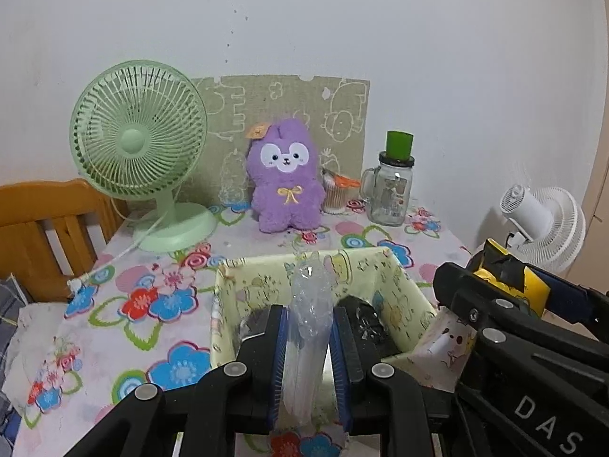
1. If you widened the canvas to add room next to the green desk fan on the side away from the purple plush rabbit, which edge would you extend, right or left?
left
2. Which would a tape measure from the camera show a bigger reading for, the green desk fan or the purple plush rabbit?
the purple plush rabbit
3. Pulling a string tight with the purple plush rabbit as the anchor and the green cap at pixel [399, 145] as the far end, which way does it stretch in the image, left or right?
right
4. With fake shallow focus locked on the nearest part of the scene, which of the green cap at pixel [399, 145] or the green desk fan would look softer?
the green cap
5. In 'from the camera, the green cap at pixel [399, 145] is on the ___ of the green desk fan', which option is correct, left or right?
right
